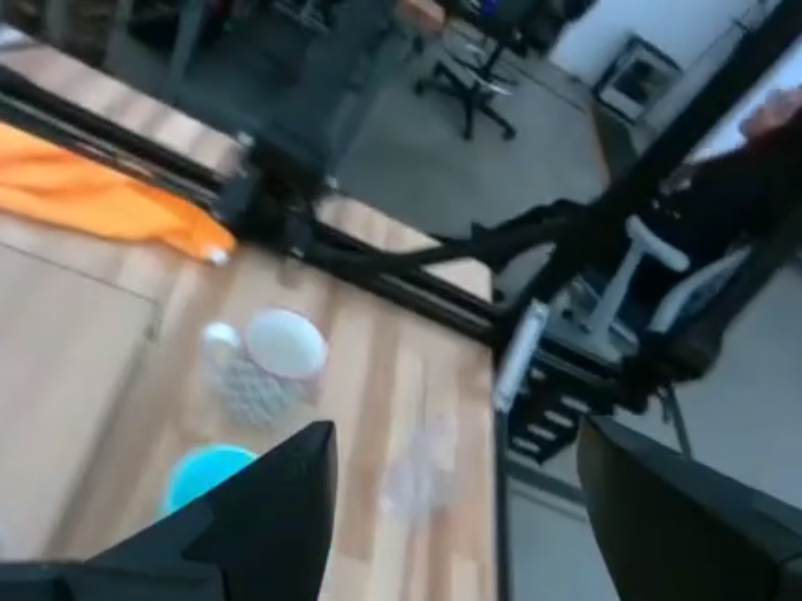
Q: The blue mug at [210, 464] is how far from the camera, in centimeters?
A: 47.1
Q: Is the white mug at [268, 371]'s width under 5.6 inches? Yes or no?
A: yes
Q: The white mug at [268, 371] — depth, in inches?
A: 20.6
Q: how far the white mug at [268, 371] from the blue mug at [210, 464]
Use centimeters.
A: 9.4
